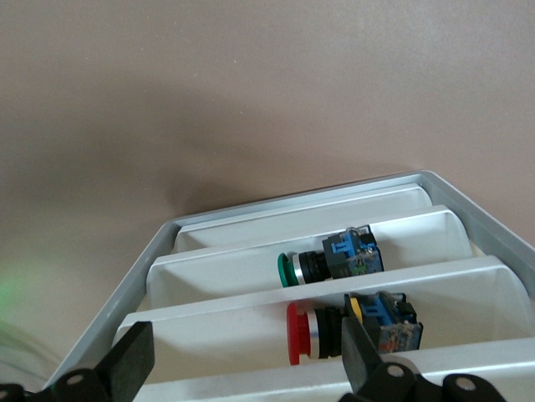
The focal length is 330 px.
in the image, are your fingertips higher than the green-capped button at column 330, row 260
No.
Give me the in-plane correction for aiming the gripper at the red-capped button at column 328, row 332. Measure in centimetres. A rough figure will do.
4 cm to the right and 1 cm down in the tool frame.
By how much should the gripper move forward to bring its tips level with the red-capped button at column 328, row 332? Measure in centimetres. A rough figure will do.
About 2 cm along the axis.
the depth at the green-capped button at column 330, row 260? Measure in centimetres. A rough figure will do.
Approximately 24 cm.
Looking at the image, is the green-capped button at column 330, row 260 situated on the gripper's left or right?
The green-capped button at column 330, row 260? right.
